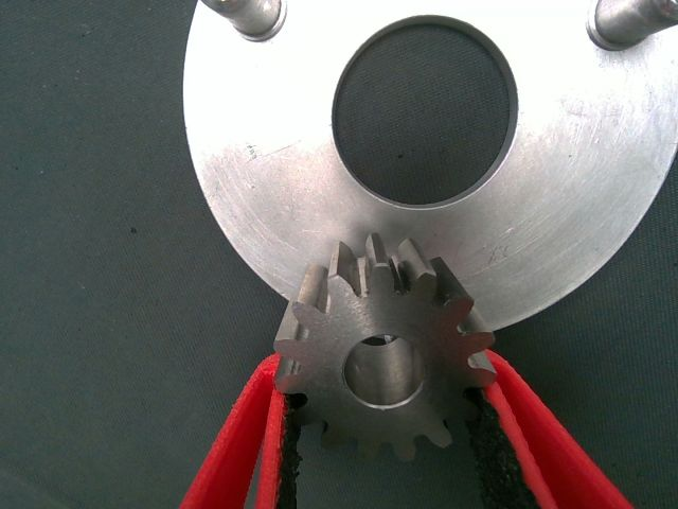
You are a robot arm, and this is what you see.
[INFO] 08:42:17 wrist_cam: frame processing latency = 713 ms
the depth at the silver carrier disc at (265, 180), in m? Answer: 0.125m
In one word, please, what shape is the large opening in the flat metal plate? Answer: Circular
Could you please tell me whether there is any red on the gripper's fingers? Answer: Yes, there is.
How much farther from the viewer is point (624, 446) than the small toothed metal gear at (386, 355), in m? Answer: 0.059m
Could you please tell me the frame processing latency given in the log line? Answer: The logged frame processing latency is 713 ms.
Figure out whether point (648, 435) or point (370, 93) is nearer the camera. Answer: point (370, 93)
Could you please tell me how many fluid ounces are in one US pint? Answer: 16 US fluid ounces.
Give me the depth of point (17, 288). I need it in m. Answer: 0.149m
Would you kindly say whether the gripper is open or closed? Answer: Closed on a metal gear.
